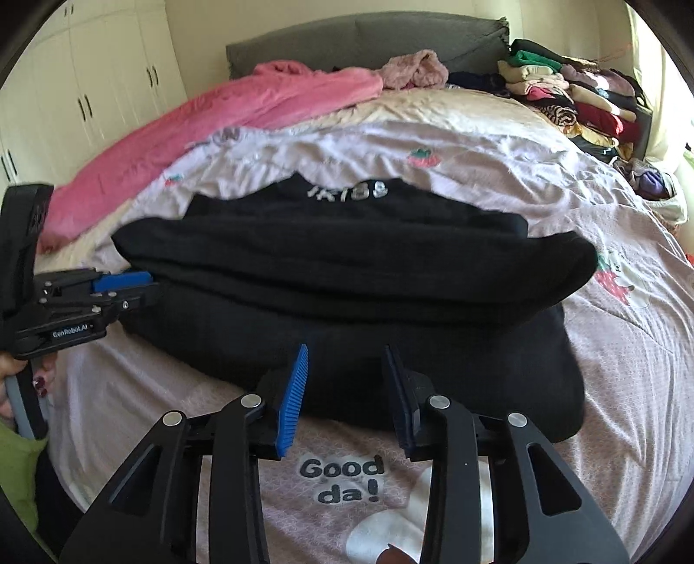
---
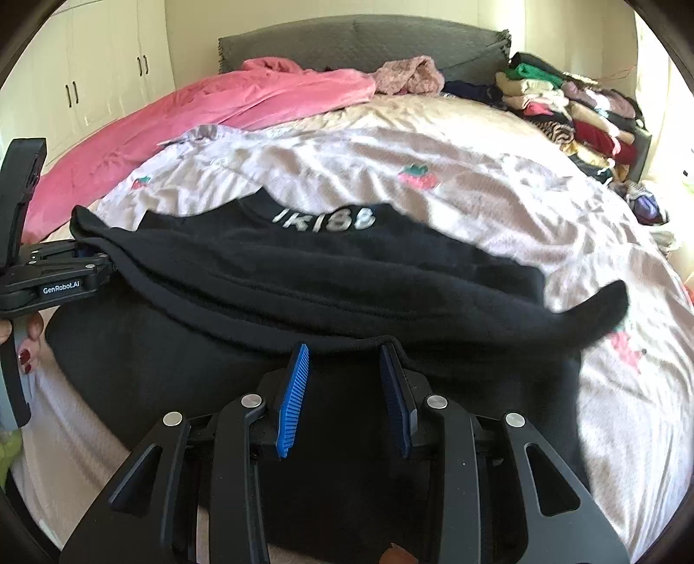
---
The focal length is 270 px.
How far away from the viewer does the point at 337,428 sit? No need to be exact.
Around 5 inches.
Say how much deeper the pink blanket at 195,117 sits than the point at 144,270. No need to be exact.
Around 16 inches.
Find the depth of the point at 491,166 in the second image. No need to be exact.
Around 13 inches.
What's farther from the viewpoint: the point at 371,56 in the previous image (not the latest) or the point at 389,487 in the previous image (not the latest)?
The point at 371,56 in the previous image (not the latest).
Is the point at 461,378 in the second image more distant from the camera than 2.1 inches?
Yes.
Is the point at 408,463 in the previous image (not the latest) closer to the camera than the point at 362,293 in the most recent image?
Yes.
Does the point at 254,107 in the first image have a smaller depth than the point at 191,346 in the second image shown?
No.
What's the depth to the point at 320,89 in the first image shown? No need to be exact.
Around 30 inches.
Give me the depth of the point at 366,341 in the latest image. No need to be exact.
Around 5 inches.
